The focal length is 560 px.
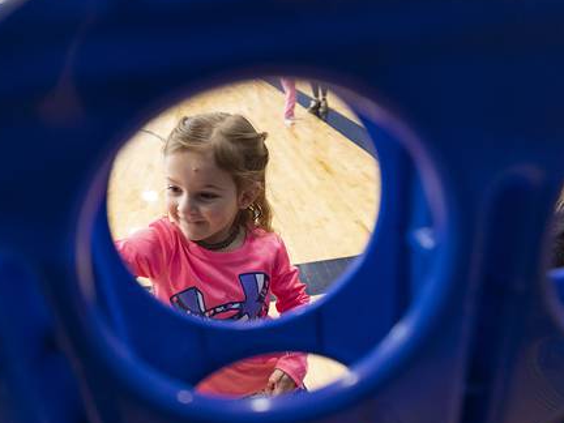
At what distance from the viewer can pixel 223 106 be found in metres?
4.63

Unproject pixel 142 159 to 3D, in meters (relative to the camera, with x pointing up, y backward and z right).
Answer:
(0.30, -3.22, -0.81)

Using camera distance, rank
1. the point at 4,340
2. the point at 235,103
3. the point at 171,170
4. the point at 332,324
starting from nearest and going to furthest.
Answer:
the point at 4,340 → the point at 332,324 → the point at 171,170 → the point at 235,103

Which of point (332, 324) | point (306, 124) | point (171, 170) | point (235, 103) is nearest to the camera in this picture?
point (332, 324)

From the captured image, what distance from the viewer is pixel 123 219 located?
2.33 m

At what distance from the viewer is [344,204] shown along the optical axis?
2.25 meters

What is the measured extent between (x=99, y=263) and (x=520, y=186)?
0.31 metres

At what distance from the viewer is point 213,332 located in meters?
0.48

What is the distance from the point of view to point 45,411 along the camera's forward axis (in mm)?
214

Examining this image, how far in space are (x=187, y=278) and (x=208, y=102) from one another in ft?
13.3

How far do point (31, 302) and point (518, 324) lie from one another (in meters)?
0.20

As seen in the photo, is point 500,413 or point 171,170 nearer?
point 500,413

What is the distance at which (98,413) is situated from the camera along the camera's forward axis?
0.22 meters

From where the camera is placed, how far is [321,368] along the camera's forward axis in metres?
1.16

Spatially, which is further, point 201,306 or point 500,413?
point 201,306

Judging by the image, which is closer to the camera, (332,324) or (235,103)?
(332,324)

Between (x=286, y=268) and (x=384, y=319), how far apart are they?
332 millimetres

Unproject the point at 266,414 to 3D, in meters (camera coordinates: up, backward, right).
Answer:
(-0.08, -0.23, -0.01)

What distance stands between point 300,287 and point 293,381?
14 centimetres

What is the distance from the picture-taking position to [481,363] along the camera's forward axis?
27cm

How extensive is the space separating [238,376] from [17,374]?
2.06ft

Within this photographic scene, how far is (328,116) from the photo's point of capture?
3.98m

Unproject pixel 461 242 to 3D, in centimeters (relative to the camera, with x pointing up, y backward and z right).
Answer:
(-1, -22, 7)
